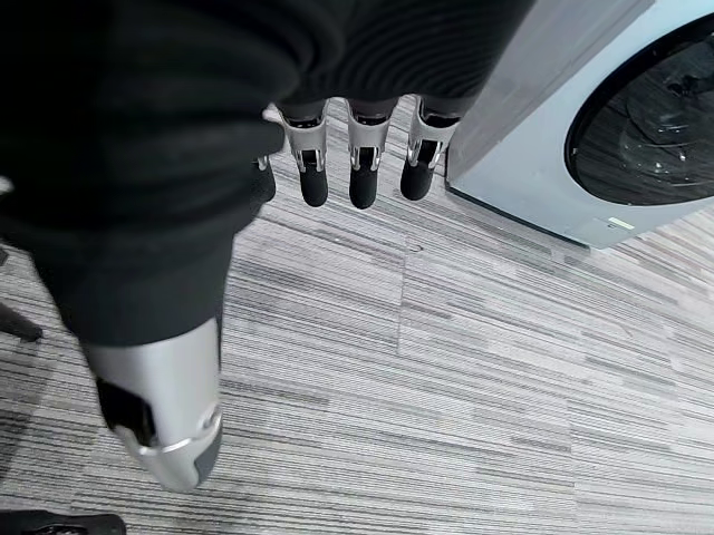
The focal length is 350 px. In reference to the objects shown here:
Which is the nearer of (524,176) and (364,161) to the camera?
(364,161)

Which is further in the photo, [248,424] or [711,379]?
[711,379]

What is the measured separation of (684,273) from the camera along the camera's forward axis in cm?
126.3

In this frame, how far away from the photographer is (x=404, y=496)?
0.627 m

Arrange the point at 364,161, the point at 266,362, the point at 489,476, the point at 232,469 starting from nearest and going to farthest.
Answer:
the point at 364,161 < the point at 232,469 < the point at 266,362 < the point at 489,476

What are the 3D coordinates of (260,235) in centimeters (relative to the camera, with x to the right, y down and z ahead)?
(-15.9, -9.8, 70.1)

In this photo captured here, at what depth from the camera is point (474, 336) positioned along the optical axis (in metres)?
0.812

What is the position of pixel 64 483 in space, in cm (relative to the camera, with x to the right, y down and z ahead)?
(-36.9, 26.6, 46.8)

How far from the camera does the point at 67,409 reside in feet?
1.631

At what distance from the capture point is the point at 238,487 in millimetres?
537

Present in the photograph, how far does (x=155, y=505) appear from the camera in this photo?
49.5 cm

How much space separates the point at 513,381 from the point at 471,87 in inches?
33.26

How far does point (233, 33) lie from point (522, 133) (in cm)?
85.7

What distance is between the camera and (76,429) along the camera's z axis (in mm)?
493

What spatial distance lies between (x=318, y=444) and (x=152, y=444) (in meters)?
0.578

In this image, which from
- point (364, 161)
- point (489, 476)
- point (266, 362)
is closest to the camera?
point (364, 161)

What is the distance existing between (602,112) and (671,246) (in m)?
0.976

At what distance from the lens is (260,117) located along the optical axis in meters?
0.061

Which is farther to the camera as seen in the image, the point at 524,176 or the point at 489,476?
the point at 524,176

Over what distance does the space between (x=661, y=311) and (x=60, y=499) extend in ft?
5.119

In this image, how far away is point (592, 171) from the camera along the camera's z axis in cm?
77.9

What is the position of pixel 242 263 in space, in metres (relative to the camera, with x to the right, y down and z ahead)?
(-0.185, -0.040, 0.667)

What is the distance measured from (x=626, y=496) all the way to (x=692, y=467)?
0.309 meters
